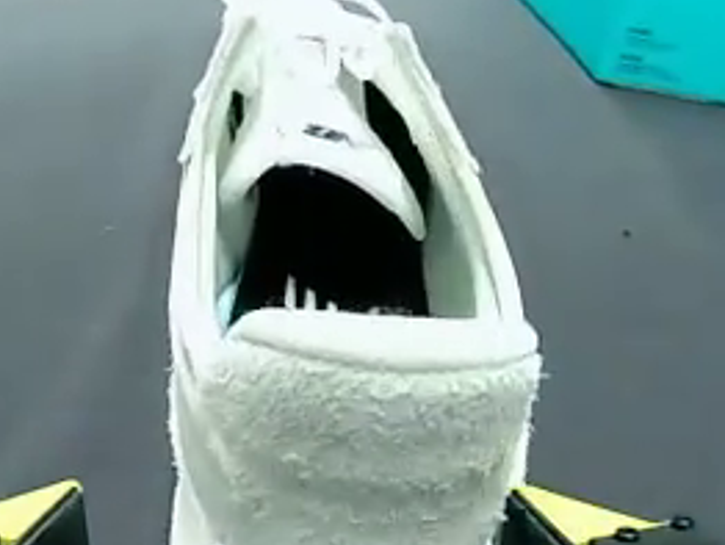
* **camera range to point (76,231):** 24.0 centimetres
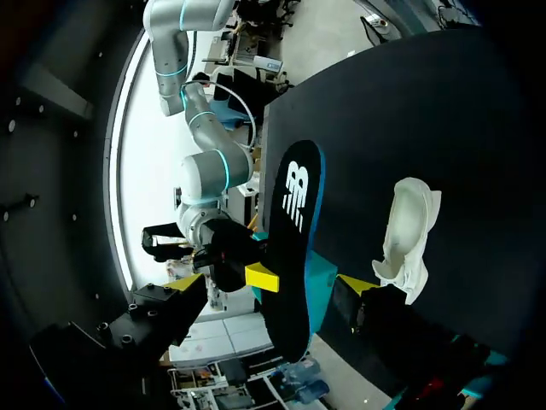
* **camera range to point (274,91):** 180.5 centimetres
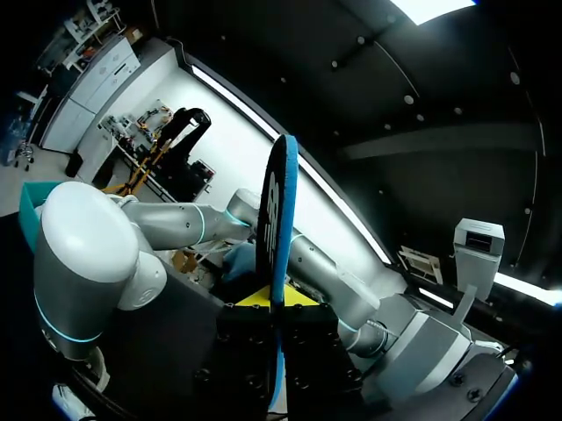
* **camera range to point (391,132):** 174.5 centimetres
